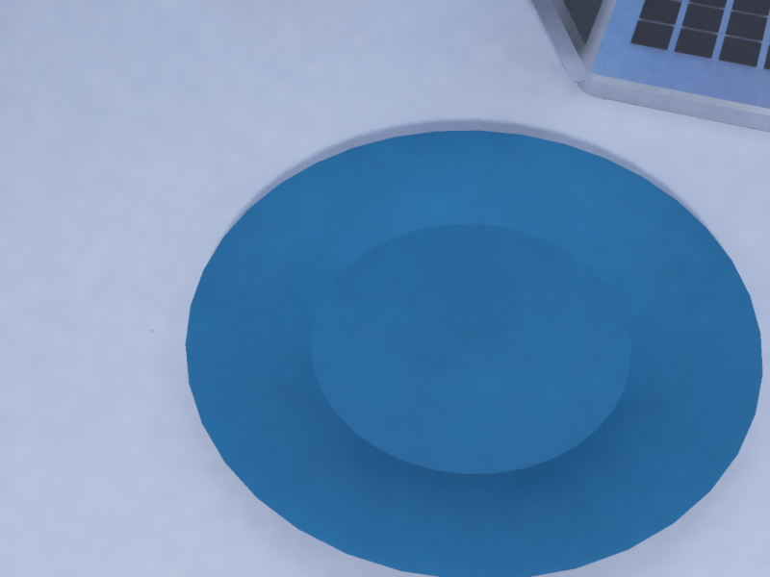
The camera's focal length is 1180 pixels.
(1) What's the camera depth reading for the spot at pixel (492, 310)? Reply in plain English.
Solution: I'd say 42.5 centimetres.
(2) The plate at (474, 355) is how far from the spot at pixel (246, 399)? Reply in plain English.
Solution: Straight line: 8.1 centimetres.
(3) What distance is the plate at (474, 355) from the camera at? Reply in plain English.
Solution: I'd say 41.1 centimetres.
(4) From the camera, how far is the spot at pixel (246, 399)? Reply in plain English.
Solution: Its depth is about 39.1 centimetres.
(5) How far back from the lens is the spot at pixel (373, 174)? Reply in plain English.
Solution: 46.1 centimetres.
